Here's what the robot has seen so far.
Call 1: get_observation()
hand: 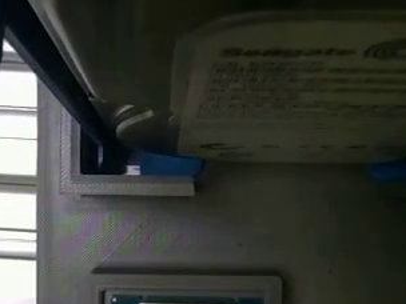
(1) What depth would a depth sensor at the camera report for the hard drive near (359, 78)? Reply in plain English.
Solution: The picture puts the hard drive near (359, 78) at a depth of 0.063 m.
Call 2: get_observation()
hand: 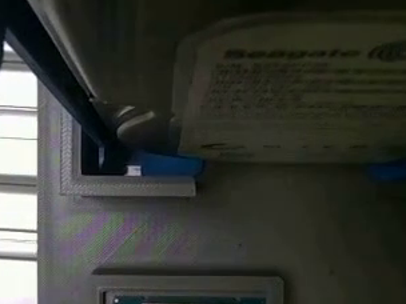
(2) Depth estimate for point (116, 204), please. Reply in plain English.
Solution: The range from the camera to point (116, 204) is 0.162 m.
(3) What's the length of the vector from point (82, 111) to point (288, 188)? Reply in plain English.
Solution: The segment joining point (82, 111) and point (288, 188) has a length of 0.092 m.
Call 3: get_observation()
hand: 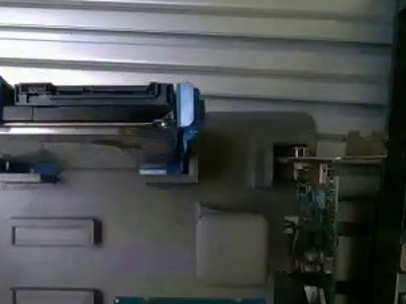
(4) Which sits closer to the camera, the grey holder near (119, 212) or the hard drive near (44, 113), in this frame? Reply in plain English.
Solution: Of the grey holder near (119, 212) and the hard drive near (44, 113), the one in front from the camera's view is the hard drive.
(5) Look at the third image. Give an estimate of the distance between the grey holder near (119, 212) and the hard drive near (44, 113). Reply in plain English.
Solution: As the crow flies, the grey holder near (119, 212) to the hard drive near (44, 113) is 0.156 m.
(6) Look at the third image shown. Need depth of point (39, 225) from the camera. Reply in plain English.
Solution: The depth of point (39, 225) is 0.332 m.
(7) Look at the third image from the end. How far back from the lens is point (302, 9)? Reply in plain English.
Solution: Point (302, 9) has a depth from the camera of 0.045 m.
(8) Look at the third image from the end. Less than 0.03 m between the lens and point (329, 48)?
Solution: no
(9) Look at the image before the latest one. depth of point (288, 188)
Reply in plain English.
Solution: From the look of it, point (288, 188) is 0.167 m from the camera.
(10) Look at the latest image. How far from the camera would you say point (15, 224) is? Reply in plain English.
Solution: Measured from the camera, point (15, 224) is 0.330 m away.
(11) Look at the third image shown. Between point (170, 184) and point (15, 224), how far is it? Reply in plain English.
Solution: The Euclidean distance from point (15, 224) to point (170, 184) measures 0.105 m.
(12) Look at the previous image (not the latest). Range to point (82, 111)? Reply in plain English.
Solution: The z-distance from the camera to point (82, 111) is 0.090 m.
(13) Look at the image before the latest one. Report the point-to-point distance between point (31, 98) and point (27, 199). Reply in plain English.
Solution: The distance from point (31, 98) to point (27, 199) is 0.033 m.
